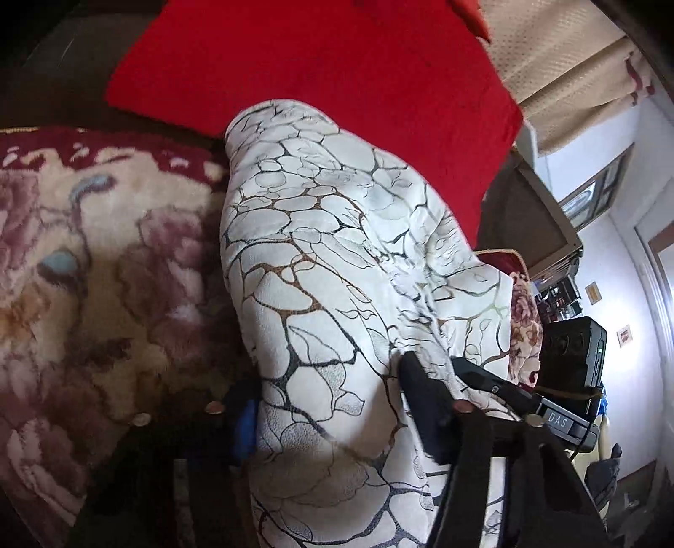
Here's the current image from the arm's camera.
Is the point at (164, 190) located more distant from the camera compared to the red cushion at (320, 68)? no
Is the point at (349, 484) located more distant from the camera compared to the cloth at (337, 261)? no
Is the point at (158, 250) located more distant from the camera compared to the point at (549, 376)? no
Is the point at (250, 245) located more distant from the camera compared to the point at (289, 189)? no
Camera distance of the point at (220, 307)? I need it in inches. ~6.0 inches
Give me the direct distance from the red cushion at (320, 68) to the cloth at (337, 261). I need it in inches. ~13.3 inches
What is the direct line distance between the point at (220, 307) and the point at (289, 189)? I need it in inches. ~3.3 inches
Please give distance of the point at (549, 376) from the point at (250, 245). I need it in inches. ~10.6 inches
